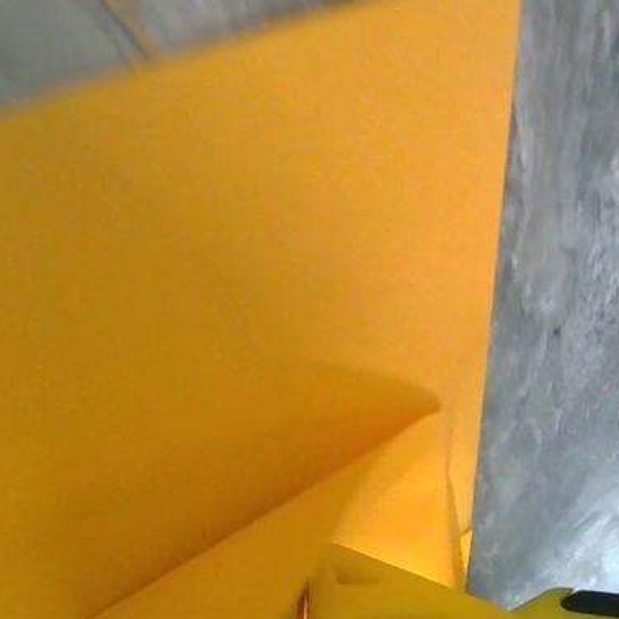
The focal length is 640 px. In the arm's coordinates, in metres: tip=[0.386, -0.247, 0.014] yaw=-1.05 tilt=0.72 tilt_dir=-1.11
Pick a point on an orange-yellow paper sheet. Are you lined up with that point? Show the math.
Orange-yellow paper sheet: pixel (98, 343)
Where the gripper would land if lowered straight down: (288, 573)
Offset right in the picture ≈ -0.024 m
Offset up in the picture ≈ 0.047 m
Picture right, in the arm's axes = (cos(yaw), sin(yaw)) = (cos(-1.05), sin(-1.05)) = (0.498, -0.867)
Picture up, in the arm's axes = (-sin(yaw), cos(yaw)) = (0.867, 0.498)
Move = offset right × picture right + offset up × picture up = -0.024 × (0.498, -0.867) + 0.047 × (0.867, 0.498) = (0.029, 0.044) m
New position = tip + move = (0.386, -0.247) + (0.029, 0.044) = (0.415, -0.203) m
Length of the move = √(0.029² + 0.044²) = 0.053 m
Lined up (within 0.02 m)? 0.053 ≥ 0.02, so no
